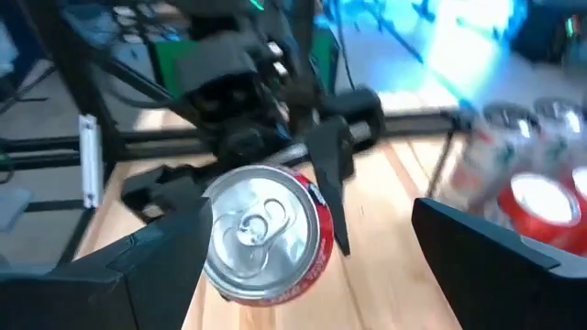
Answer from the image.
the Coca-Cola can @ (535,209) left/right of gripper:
right
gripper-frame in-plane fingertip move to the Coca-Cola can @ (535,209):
212 millimeters right; 80 millimeters down
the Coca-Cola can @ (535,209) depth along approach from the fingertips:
141 millimeters
